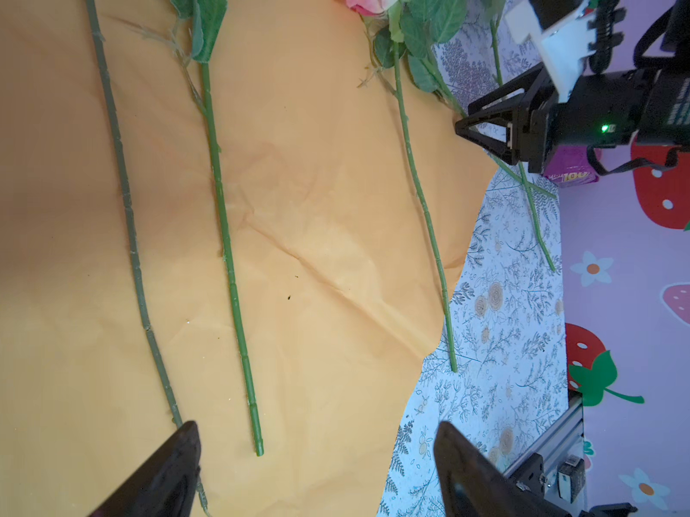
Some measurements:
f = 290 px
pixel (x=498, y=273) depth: 0.431 m
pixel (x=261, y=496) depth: 0.209 m
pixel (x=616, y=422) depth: 0.577 m
